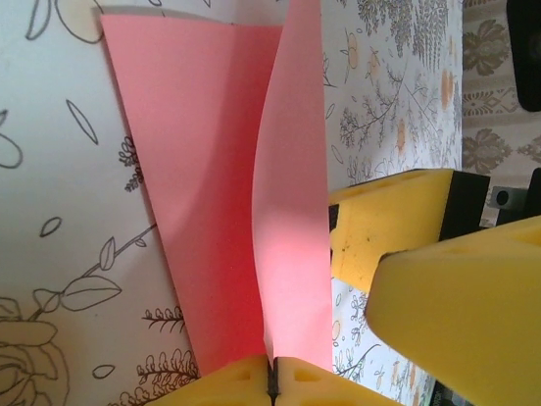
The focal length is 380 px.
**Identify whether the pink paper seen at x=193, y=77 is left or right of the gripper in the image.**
left

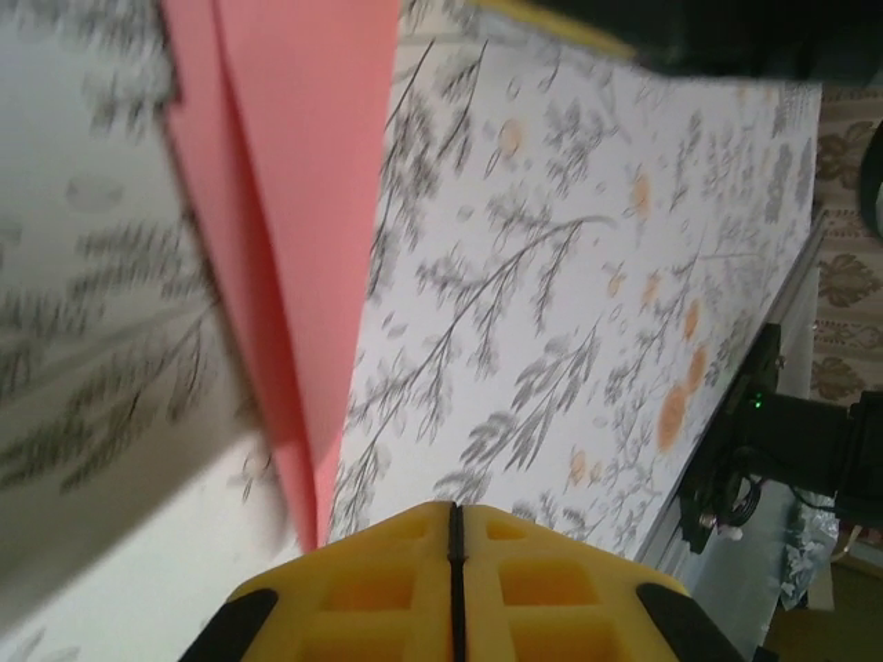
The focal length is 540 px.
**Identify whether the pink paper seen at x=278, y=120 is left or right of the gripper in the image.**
left

